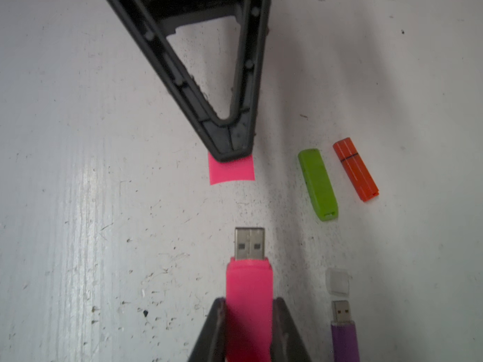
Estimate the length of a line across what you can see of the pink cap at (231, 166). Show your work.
Actual size ≈ 1.8 cm
Edges: (208, 169), (253, 165)
Apparent size = √((253 - 208)² + (169 - 165)²) = 45 px
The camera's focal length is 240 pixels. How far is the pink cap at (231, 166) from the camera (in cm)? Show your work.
Depth = focal length · actual size / apparent size = 240 · 1.8 / 45 = 9.6 cm
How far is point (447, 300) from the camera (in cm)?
19.8
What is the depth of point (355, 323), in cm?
17.8
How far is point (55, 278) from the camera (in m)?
0.152
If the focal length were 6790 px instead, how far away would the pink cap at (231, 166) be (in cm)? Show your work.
Depth = focal length · actual size / apparent size = 6790 · 1.8 / 45 = 271.6 cm
